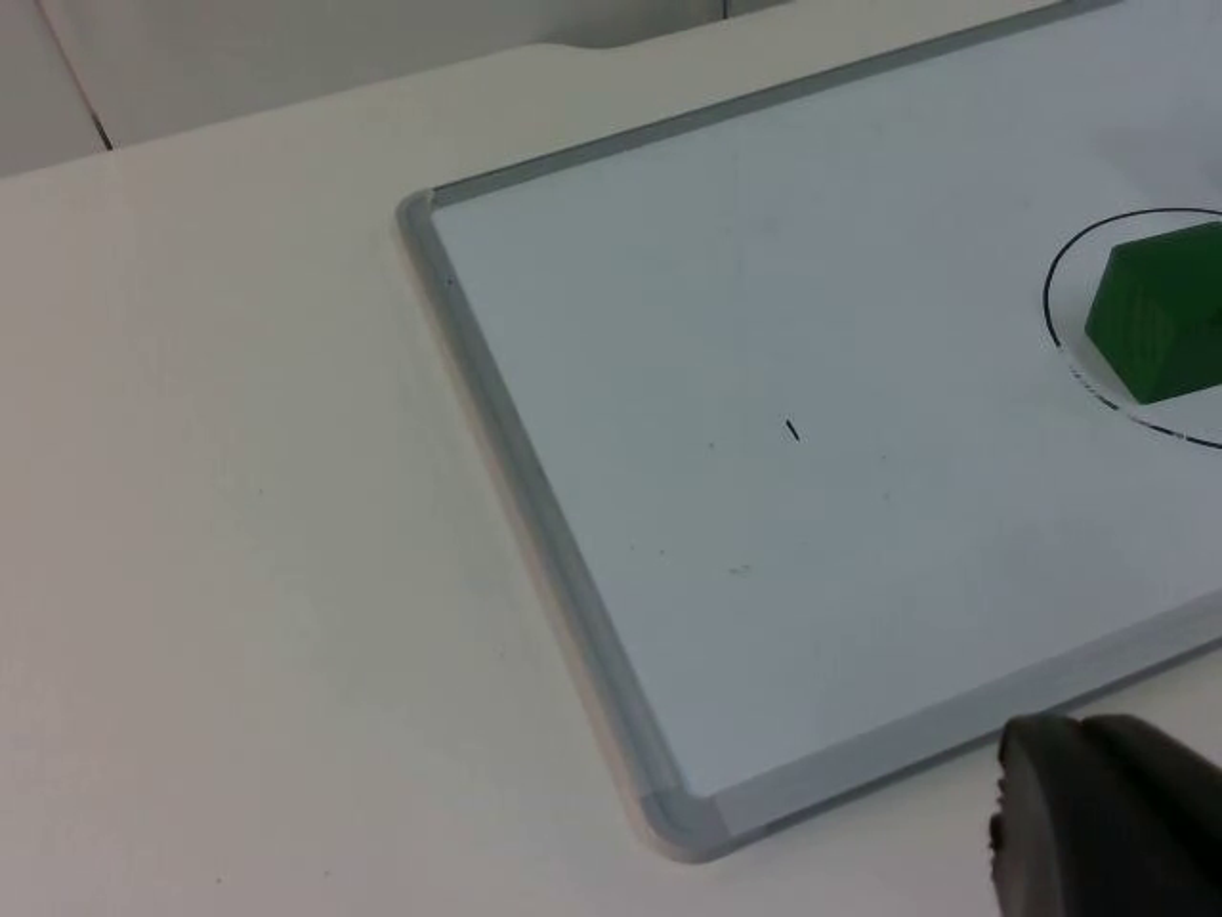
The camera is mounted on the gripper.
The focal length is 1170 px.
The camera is 37.8 centimeters above the tabletop.
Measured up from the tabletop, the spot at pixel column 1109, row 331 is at 2.1 centimeters.
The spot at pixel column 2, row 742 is 0.0 centimeters above the tabletop.
